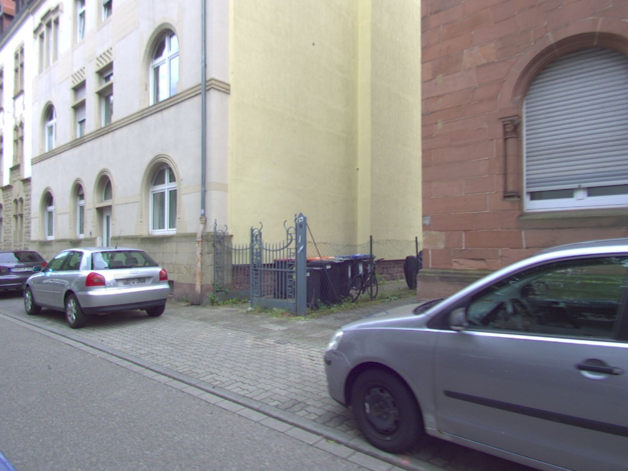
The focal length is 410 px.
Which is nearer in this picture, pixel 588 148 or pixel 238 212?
pixel 588 148

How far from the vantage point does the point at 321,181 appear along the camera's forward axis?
12963 mm

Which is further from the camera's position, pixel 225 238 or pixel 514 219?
pixel 225 238

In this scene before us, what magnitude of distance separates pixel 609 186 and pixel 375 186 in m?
9.42

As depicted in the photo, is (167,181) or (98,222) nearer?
(167,181)

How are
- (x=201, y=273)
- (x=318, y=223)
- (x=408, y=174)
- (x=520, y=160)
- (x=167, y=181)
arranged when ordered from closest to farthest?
(x=520, y=160) → (x=201, y=273) → (x=167, y=181) → (x=318, y=223) → (x=408, y=174)

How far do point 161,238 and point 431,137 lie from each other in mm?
7882

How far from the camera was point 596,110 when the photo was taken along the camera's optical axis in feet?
17.3

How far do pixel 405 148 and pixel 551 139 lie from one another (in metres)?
10.8

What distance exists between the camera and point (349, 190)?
46.4 feet

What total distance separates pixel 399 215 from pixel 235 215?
24.6 ft

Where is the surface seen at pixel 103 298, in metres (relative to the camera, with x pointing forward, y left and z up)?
(7.08, 3.63, -1.06)

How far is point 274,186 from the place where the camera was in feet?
37.3

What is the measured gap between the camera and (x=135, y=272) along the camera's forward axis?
24.4 ft

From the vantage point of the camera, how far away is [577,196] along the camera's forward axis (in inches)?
211

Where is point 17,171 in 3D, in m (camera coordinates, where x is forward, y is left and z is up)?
(20.35, 14.71, 3.11)

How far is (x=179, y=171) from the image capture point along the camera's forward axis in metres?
11.0

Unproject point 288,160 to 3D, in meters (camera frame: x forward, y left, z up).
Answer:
(11.83, 0.74, 2.08)

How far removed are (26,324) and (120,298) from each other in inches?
77.4

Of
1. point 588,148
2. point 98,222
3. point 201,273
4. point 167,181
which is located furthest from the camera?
point 98,222

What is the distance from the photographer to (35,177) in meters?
18.7

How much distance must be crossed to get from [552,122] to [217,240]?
724 cm

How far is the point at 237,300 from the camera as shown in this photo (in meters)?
10.1
